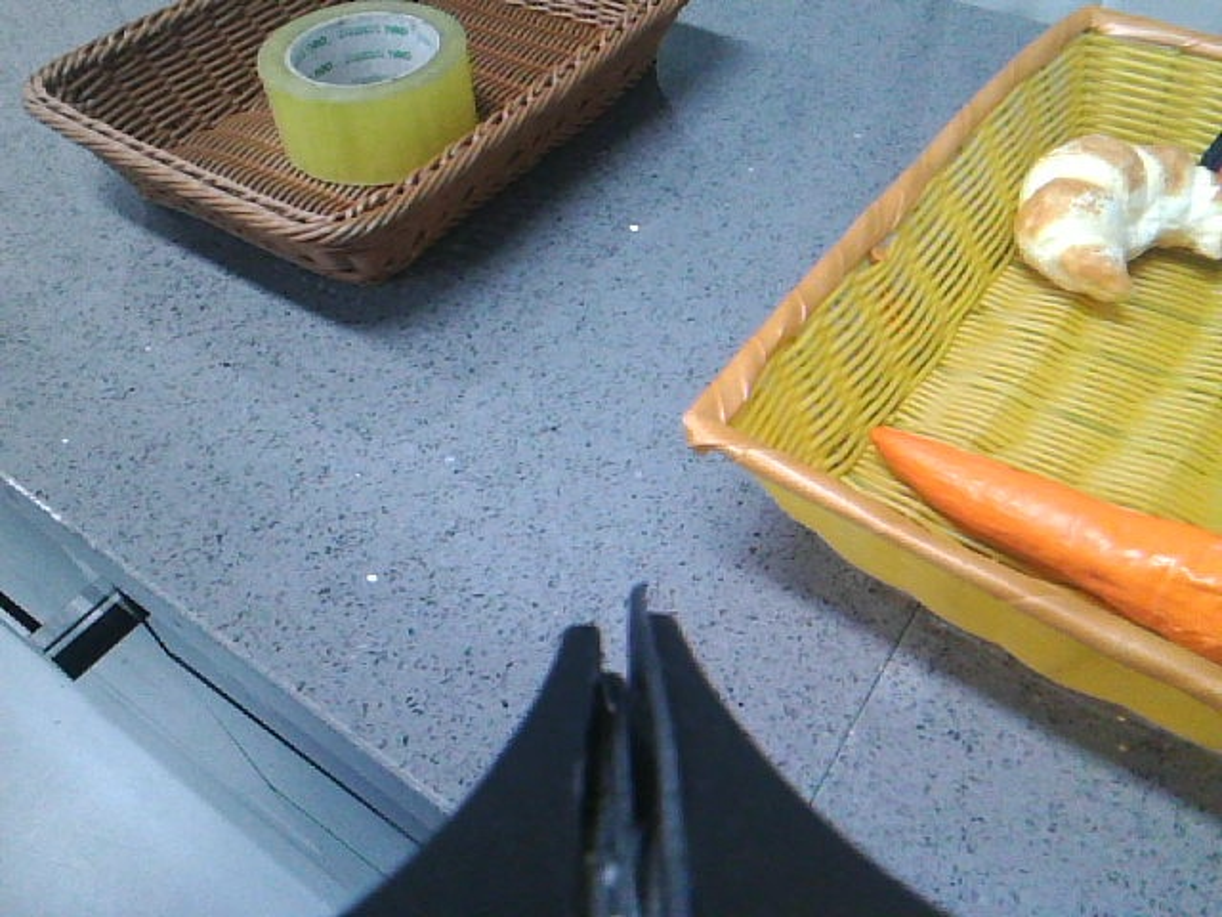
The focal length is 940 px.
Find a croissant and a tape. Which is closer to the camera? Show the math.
Croissant: at (1108, 205), depth ≈ 41.7 cm
Tape: at (367, 90), depth ≈ 47.5 cm
Compare the depths: 41.7 < 47.5
Closer to the camera: croissant
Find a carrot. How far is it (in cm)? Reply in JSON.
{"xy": [1070, 537], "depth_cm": 31.1}
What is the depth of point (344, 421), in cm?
41.5
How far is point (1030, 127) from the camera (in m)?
0.47
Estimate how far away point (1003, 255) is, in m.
0.45
